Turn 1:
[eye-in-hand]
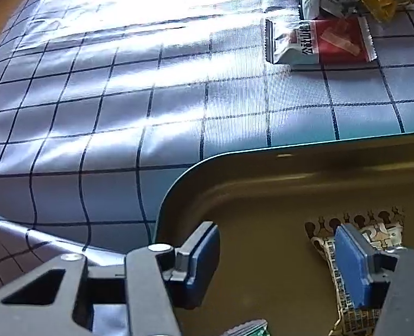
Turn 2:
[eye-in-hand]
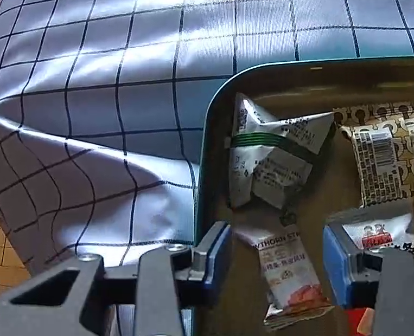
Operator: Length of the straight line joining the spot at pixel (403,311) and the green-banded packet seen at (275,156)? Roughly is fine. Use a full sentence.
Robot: In the real scene, the spot at pixel (403,311) and the green-banded packet seen at (275,156) are separated by 147 millimetres, point to point.
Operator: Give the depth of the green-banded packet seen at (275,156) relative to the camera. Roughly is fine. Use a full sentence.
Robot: In this image, the depth of the green-banded packet seen at (275,156) is roughly 209 millimetres.
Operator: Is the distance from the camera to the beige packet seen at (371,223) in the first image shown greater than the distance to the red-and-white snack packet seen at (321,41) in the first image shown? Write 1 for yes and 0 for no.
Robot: 0
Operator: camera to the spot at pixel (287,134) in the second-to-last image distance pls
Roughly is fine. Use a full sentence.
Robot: The z-distance from the camera to the spot at pixel (287,134) in the second-to-last image is 239 millimetres.
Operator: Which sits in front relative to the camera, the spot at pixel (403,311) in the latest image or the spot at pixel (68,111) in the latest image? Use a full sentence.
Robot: The spot at pixel (403,311) in the latest image and the spot at pixel (68,111) in the latest image differ in depth, and the closer of them is the spot at pixel (403,311) in the latest image.
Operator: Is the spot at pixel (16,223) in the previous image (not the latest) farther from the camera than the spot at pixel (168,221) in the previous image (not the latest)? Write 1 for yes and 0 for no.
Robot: 1
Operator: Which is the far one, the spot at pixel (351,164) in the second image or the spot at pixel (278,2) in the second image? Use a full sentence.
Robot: Between the spot at pixel (278,2) in the second image and the spot at pixel (351,164) in the second image, the one that lies farther from the camera is the spot at pixel (278,2) in the second image.
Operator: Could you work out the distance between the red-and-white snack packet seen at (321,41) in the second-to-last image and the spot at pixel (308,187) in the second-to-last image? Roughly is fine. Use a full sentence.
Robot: The distance of the red-and-white snack packet seen at (321,41) in the second-to-last image from the spot at pixel (308,187) in the second-to-last image is about 115 millimetres.
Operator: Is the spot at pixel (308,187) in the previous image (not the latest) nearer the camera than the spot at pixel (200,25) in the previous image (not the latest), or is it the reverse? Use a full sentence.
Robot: Of the spot at pixel (200,25) in the previous image (not the latest) and the spot at pixel (308,187) in the previous image (not the latest), the one nearer the lens is the spot at pixel (308,187) in the previous image (not the latest).
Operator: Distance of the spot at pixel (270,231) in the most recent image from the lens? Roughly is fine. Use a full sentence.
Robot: In camera coordinates, the spot at pixel (270,231) in the most recent image has a depth of 212 millimetres.
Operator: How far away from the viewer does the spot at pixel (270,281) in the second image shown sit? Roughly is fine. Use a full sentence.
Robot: Along the camera's viewing axis, the spot at pixel (270,281) in the second image shown is 198 millimetres out.
